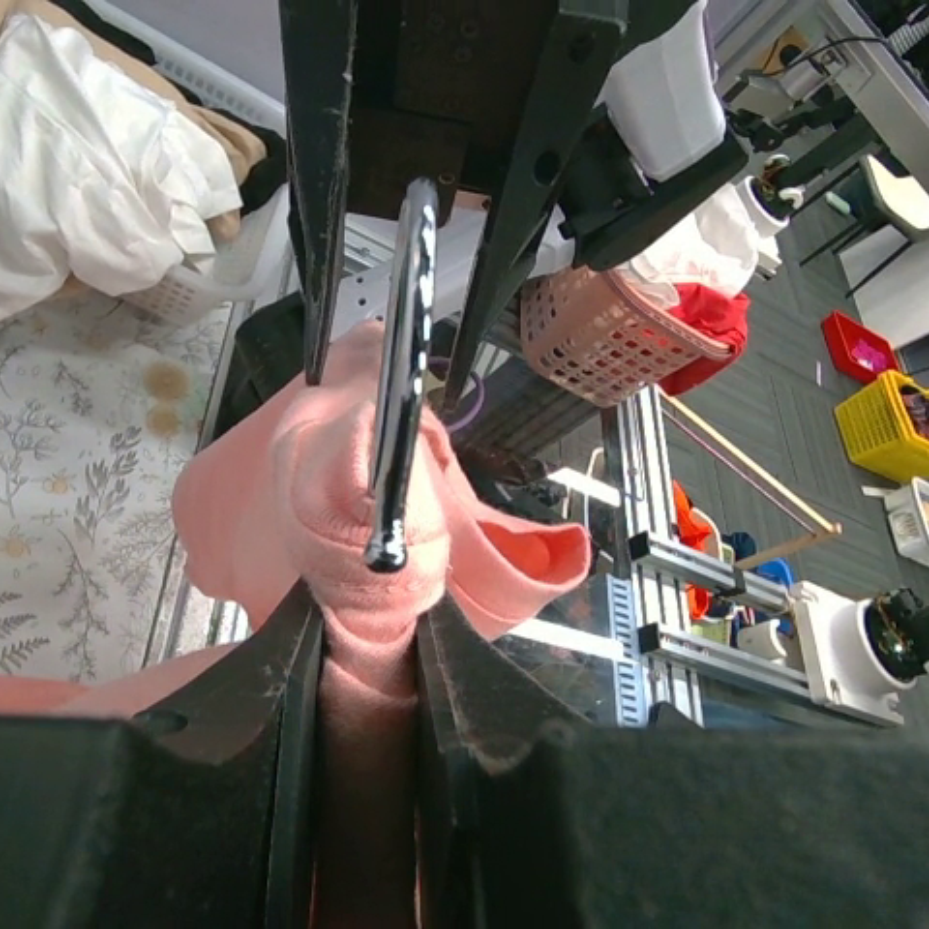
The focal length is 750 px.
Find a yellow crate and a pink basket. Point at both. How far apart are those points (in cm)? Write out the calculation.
Yellow crate: at (885, 446), depth ~ 309.6 cm
Pink basket: at (597, 339), depth ~ 84.4 cm
Gap in the image plane ~ 185.9 cm
Depth gap = 309.6 - 84.4 = 225.2 cm
Straight-line distance = sqrt(gap in the image plane**2 + depth gap**2) = sqrt(185.9**2 + 225.2**2) = 292.0 cm
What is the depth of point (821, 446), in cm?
314.3
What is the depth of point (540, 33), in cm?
20.9
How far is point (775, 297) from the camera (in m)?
3.558
